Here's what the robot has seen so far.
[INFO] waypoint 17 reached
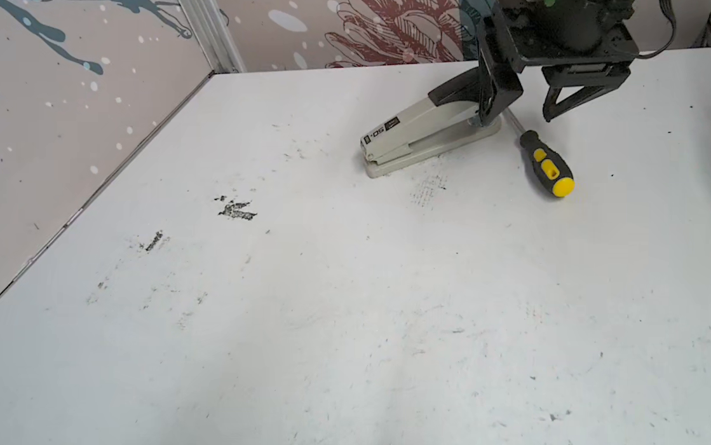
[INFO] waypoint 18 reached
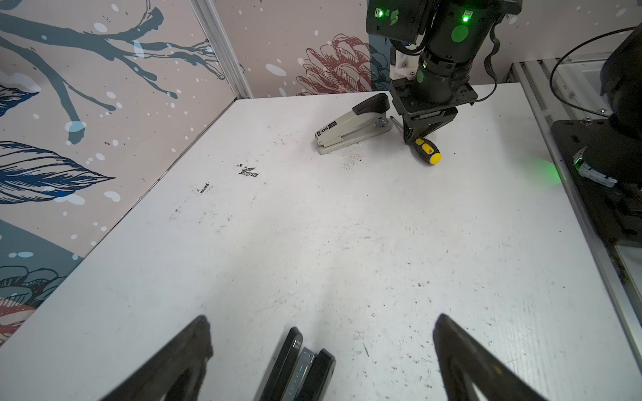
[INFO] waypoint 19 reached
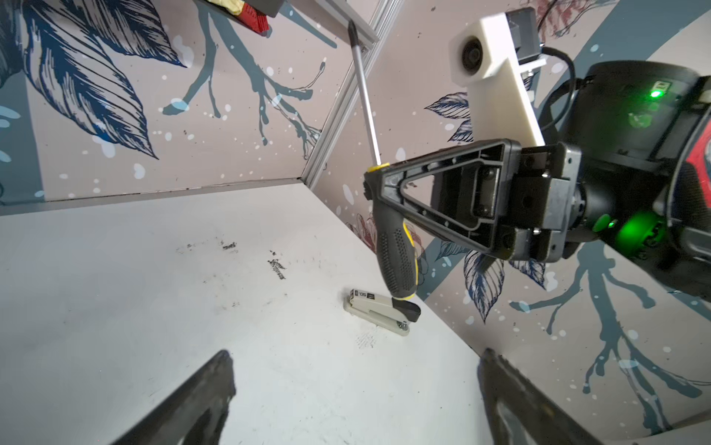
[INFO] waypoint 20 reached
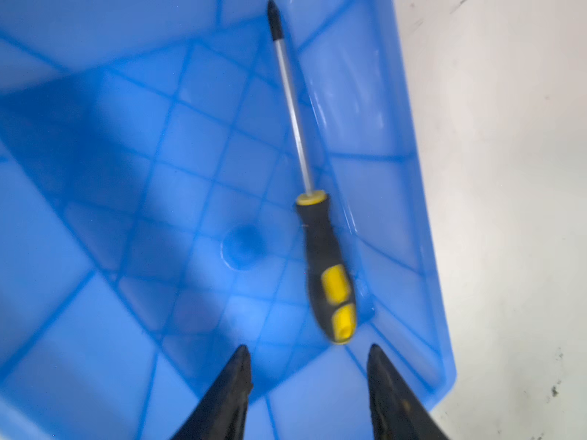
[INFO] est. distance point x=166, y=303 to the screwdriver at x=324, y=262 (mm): 79
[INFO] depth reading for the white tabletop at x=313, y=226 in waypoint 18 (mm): 335
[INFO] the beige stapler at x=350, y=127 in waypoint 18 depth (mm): 416
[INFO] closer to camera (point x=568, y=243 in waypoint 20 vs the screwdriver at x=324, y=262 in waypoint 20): screwdriver at x=324, y=262 in waypoint 20
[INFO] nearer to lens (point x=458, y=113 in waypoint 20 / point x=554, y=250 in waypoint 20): point x=458, y=113 in waypoint 20
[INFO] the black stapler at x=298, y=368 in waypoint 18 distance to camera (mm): 210
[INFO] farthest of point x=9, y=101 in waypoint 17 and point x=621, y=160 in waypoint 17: point x=9, y=101 in waypoint 17
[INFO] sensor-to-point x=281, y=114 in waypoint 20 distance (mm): 118
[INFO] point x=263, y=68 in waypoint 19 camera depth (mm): 511
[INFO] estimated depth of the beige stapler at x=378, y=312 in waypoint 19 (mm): 490
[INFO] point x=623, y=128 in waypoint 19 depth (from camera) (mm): 170
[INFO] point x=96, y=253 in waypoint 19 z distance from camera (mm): 332
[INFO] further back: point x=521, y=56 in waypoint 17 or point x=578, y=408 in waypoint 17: point x=521, y=56 in waypoint 17
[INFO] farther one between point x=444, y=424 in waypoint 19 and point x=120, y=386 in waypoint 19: point x=444, y=424 in waypoint 19
